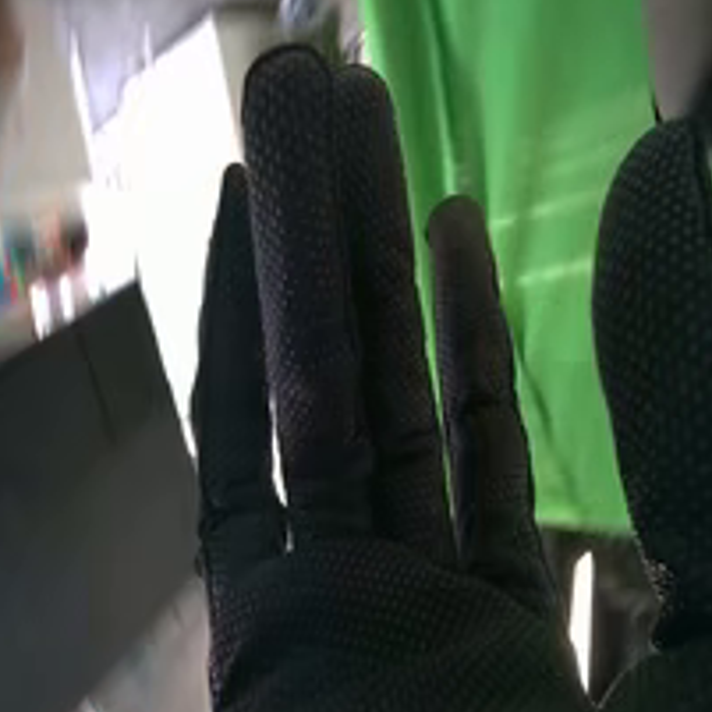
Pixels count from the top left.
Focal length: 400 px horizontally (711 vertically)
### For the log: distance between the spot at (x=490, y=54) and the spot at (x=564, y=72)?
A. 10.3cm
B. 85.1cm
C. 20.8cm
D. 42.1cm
C

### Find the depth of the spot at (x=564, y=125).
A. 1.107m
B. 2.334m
A

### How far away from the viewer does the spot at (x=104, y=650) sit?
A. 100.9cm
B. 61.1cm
B

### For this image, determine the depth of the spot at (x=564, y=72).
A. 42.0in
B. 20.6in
A

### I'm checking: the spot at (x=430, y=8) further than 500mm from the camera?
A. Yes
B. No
A

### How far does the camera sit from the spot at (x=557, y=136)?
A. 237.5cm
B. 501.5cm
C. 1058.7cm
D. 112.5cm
D

